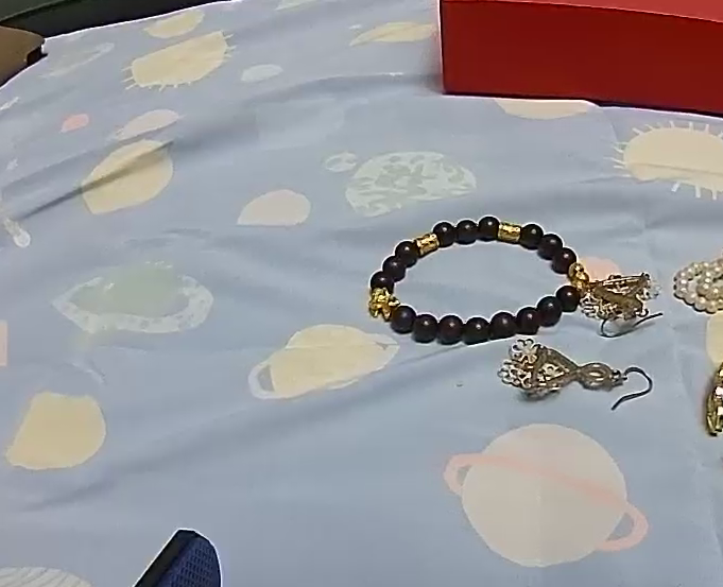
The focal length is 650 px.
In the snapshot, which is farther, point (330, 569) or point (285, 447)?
point (285, 447)

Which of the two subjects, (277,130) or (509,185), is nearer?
(509,185)

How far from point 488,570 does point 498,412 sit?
4.7 centimetres

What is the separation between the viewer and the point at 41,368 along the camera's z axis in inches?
8.52

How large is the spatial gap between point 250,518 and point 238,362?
5.5cm

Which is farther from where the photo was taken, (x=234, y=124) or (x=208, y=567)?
(x=234, y=124)

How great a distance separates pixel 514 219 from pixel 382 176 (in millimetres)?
61

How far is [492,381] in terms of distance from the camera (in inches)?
7.28

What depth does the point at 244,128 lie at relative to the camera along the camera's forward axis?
0.314 metres

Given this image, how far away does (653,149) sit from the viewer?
257 millimetres

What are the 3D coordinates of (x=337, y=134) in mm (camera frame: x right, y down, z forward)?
(-13, -73, 298)

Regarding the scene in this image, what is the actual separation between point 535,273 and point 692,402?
0.230 ft

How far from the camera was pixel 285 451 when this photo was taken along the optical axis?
0.582ft

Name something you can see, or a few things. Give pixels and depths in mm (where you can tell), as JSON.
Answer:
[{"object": "black bead bracelet", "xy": [475, 283]}, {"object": "empty red box", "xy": [666, 13]}, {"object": "blue patterned tablecloth", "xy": [167, 448], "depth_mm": 184}]

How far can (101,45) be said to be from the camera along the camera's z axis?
0.459 m

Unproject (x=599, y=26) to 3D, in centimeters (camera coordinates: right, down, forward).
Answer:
(10.1, -12.2, 26.4)

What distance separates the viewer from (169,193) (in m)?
0.284

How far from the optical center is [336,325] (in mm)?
210
